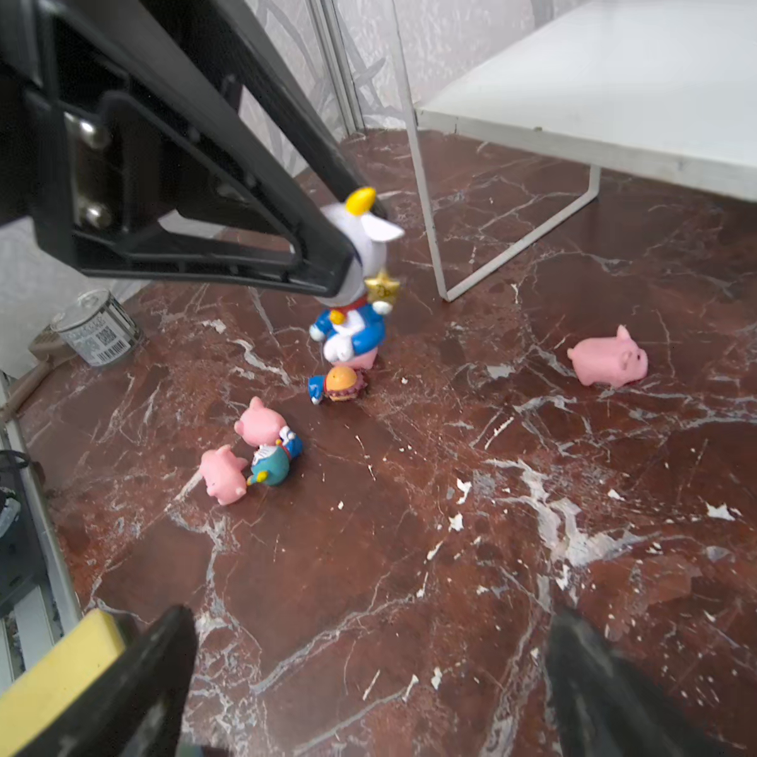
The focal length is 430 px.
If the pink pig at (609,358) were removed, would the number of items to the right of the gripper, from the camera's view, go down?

yes

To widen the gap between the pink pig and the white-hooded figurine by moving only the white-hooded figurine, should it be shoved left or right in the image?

left

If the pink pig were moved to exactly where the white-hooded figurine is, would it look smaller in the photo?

no

